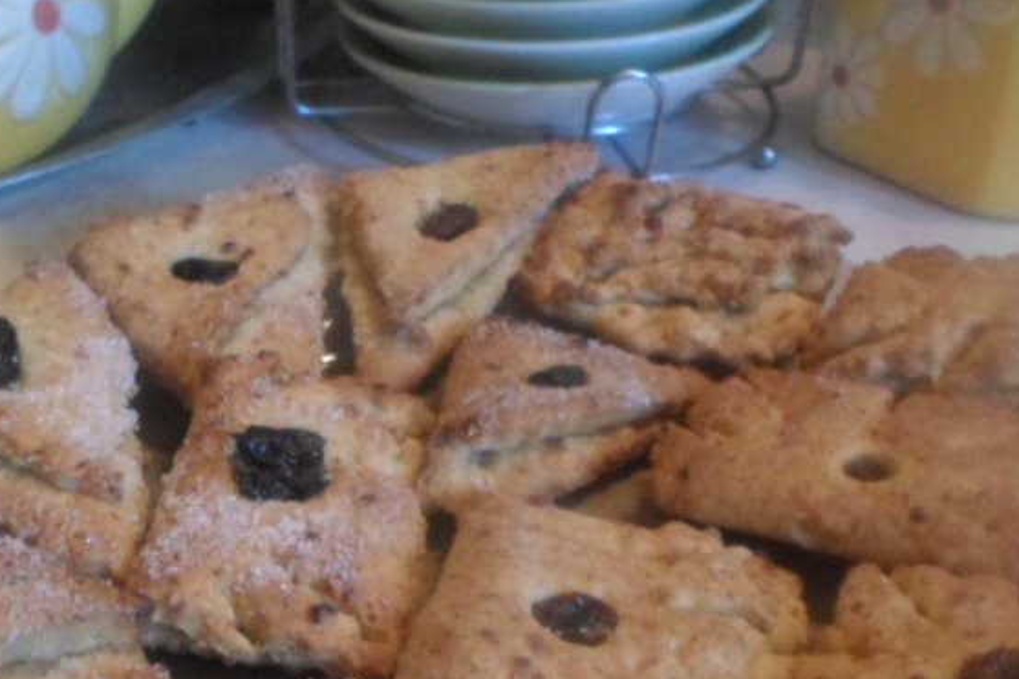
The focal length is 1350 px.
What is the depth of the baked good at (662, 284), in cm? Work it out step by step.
Endpoints: (532, 241), (826, 306)
Actual span: about 7.2 cm
Span in pixels = sqrt((826 - 532)^2 + (306 - 241)^2) = 301 px
Distance = focal length * actual span / span in pixels = 1350 * 7.2 / 301 = 32.3 cm
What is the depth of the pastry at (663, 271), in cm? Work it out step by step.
Endpoints: (534, 239), (828, 301)
Actual span: about 7.2 cm
Span in pixels = sqrt((828 - 534)^2 + (301 - 239)^2) = 300 px
Distance = focal length * actual span / span in pixels = 1350 * 7.2 / 300 = 32.4 cm
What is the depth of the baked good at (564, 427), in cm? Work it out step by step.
Endpoints: (439, 386), (707, 386)
Actual span: about 5.4 cm
Span in pixels = 707 - 439 = 268 px
Distance = focal length * actual span / span in pixels = 1350 * 5.4 / 268 = 27.2 cm
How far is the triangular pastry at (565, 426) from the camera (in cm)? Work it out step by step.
Endpoints: (438, 390), (705, 388)
Actual span: about 5.4 cm
Span in pixels = sqrt((705 - 438)^2 + (390 - 388)^2) = 267 px
Distance = focal length * actual span / span in pixels = 1350 * 5.4 / 267 = 27.3 cm
